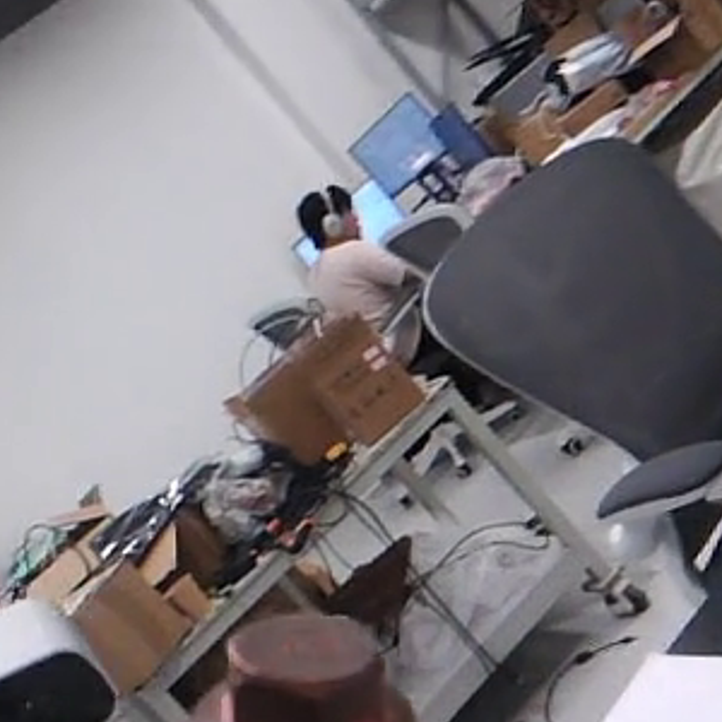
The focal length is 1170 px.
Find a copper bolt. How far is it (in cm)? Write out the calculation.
Position in the image: (306, 708)
Opposite edges: (202, 705), (399, 695)
Apparent size = sqrt((399 - 202)**2 + (705 - 695)**2) = 197 px
Physical size ~ 1.8 cm
Depth = focal length * physical size / apparent size = 1170 * 1.8 / 197 = 10.7 cm
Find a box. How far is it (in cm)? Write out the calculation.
Position in the image: (128, 624)
Opposite edges: (98, 579), (160, 665)
Apparent size = sqrt((160 - 98)**2 + (665 - 579)**2) = 106 px
Physical size ~ 21.2 cm
Depth = focal length * physical size / apparent size = 1170 * 21.2 / 106 = 234.0 cm
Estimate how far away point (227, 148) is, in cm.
424.1
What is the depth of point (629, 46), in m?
3.849
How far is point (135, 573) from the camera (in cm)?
239.2
